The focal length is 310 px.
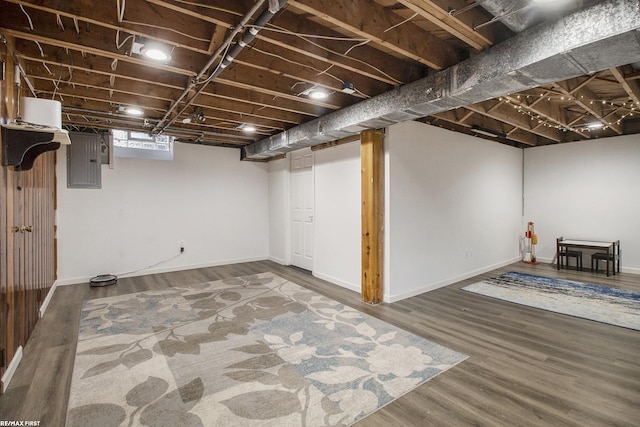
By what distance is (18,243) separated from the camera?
264 cm

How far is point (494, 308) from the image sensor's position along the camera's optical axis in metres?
3.84

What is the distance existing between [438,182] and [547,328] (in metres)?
2.31

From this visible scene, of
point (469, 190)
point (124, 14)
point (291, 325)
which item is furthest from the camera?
point (469, 190)

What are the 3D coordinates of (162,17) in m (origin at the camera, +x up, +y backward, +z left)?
(1.42, -2.22, 1.14)

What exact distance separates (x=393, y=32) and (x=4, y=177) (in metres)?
3.09

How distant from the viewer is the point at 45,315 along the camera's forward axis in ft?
12.0

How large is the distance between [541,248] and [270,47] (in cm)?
695

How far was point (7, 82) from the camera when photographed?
2.35 m

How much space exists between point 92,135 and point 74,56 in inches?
117

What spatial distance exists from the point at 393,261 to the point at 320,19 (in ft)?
9.65

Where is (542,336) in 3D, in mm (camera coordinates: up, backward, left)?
(-1227, -3061, -2220)

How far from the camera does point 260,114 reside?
433cm

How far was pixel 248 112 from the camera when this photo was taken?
416cm

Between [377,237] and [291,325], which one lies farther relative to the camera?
[377,237]

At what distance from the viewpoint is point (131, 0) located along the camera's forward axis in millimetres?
2100

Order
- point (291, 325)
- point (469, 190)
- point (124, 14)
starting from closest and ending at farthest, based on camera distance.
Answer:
point (124, 14) → point (291, 325) → point (469, 190)

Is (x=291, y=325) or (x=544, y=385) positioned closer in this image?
(x=544, y=385)

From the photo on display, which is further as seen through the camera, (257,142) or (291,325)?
(257,142)

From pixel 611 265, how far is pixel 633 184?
1.52 meters

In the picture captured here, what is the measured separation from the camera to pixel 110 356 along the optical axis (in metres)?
2.68

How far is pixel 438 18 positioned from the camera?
6.69 feet

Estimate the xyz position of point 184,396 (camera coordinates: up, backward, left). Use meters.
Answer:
(-1.27, -2.13, 0.94)
